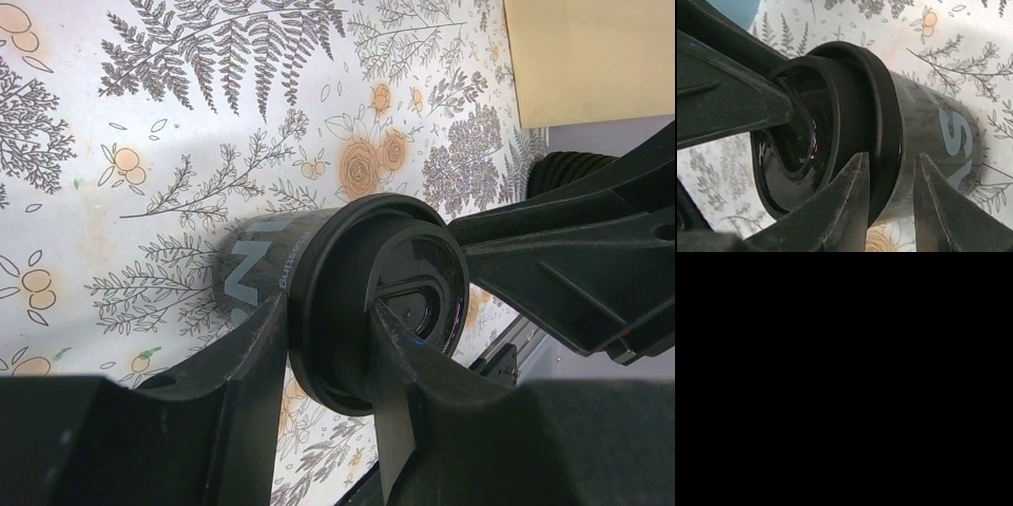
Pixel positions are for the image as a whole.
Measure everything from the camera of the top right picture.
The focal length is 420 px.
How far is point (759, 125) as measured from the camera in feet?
0.632

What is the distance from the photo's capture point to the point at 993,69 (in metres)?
0.230

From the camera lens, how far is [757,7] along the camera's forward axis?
0.431 m

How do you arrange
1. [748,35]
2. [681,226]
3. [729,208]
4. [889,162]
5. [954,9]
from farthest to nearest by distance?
[681,226] > [729,208] > [954,9] > [748,35] > [889,162]

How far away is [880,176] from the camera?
0.155 m

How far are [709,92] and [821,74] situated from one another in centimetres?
5.4

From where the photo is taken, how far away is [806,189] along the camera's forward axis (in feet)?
0.563

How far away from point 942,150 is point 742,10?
30.8 cm

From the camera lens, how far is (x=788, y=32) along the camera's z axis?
1.267ft

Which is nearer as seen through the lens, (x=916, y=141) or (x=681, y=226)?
(x=916, y=141)

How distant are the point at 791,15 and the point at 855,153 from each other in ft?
0.851

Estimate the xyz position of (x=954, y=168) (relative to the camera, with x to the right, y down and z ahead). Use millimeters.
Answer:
(53, 21, 199)

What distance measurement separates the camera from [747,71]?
187 mm

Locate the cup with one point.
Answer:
[942, 139]

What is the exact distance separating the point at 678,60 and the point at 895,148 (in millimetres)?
102

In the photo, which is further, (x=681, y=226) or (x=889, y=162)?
(x=681, y=226)

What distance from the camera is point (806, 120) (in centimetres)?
18.0

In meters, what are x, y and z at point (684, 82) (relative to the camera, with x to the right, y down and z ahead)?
(-0.069, -0.019, 0.189)
